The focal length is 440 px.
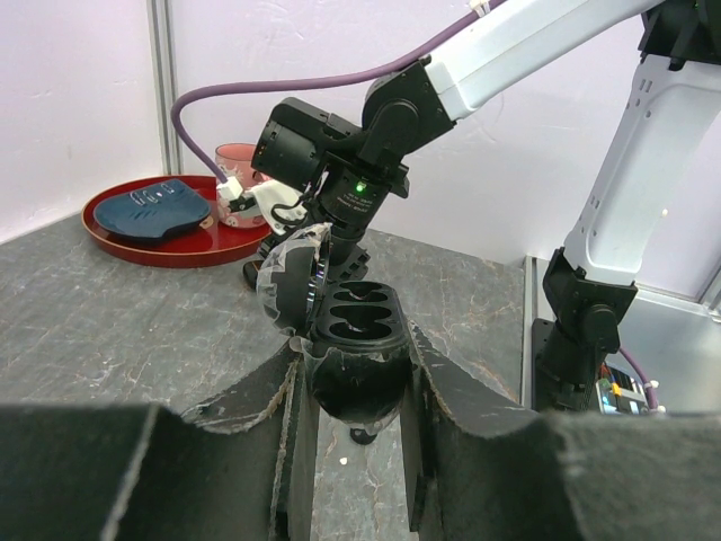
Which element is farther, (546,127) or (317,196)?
(546,127)

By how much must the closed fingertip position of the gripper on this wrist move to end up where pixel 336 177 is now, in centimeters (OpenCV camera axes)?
(-2.5, -10.1, 23.7)

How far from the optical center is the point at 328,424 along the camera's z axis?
1.371 ft

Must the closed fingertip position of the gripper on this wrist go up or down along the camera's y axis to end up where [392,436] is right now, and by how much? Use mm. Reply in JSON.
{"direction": "down", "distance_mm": 137}

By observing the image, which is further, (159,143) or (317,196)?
(159,143)

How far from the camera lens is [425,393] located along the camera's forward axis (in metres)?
0.089

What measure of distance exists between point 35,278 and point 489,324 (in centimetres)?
58.3

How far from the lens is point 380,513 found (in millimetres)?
351

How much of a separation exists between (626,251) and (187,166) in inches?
32.56

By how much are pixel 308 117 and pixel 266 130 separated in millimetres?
36

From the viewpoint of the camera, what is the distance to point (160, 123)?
864mm

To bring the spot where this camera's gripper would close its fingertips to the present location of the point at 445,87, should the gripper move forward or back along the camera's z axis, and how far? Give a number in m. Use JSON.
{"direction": "forward", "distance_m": 0.186}

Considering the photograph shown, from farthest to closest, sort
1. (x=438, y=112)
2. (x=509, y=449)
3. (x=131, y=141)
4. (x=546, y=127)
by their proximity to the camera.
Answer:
1. (x=131, y=141)
2. (x=546, y=127)
3. (x=438, y=112)
4. (x=509, y=449)

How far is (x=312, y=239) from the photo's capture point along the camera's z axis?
12.5 cm

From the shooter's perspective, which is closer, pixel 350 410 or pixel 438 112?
pixel 350 410

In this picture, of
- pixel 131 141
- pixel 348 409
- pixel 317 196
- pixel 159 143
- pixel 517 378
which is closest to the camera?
pixel 348 409

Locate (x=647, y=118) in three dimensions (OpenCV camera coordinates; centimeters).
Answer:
(22.4, -12.2, 34.9)

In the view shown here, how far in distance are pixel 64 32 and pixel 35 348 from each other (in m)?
0.482

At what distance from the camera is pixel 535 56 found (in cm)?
32.9

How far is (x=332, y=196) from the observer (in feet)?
1.281

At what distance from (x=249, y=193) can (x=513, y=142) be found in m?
0.455

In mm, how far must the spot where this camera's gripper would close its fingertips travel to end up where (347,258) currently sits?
297

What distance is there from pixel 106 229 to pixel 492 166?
1.956 ft

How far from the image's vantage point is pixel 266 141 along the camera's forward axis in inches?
14.51

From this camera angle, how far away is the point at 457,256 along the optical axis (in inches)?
29.57

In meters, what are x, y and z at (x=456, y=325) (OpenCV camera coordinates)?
(0.118, 0.070, 0.581)

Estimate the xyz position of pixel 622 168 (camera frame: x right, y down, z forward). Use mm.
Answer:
(218, -88, 373)
